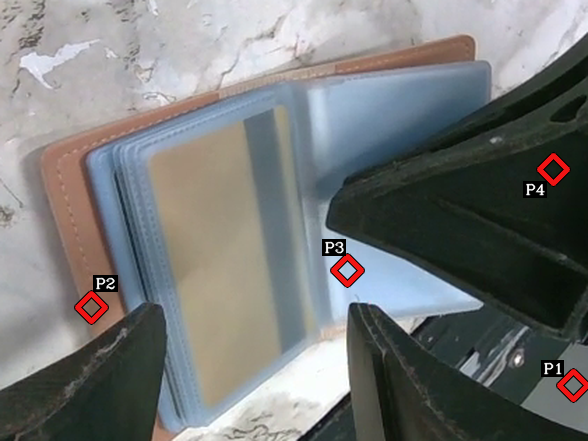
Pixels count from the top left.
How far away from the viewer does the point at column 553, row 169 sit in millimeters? 160 millimeters or so.
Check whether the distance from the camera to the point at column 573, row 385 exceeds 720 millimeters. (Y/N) N.
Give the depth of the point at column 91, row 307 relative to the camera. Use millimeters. I'd estimate 166 millimeters.
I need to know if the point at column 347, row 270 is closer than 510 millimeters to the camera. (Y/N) Y.
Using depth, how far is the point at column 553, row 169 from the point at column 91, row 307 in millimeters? Looks like 130 millimeters.
